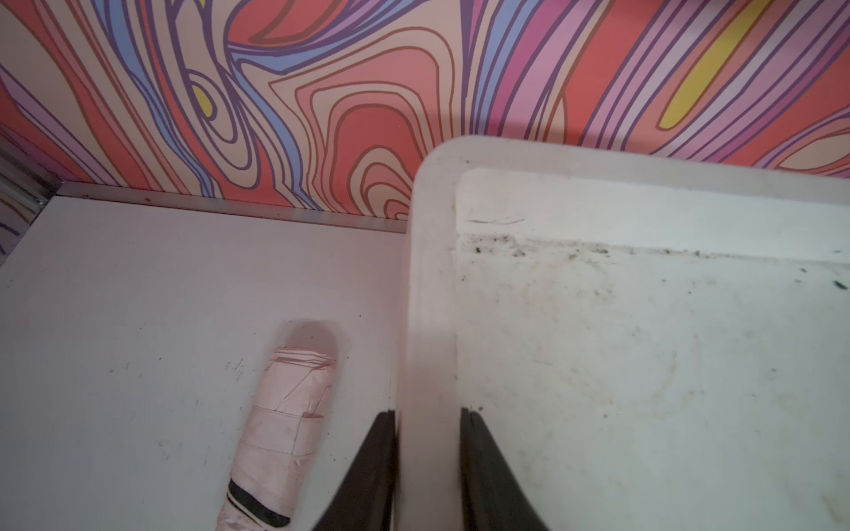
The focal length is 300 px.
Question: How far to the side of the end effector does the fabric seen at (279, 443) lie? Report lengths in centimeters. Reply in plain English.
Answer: Should be 12.8 cm to the left.

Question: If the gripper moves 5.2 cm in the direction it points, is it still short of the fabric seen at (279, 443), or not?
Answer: yes

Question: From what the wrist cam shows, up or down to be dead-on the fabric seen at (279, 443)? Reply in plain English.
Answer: Go down to aim at the fabric seen at (279, 443).

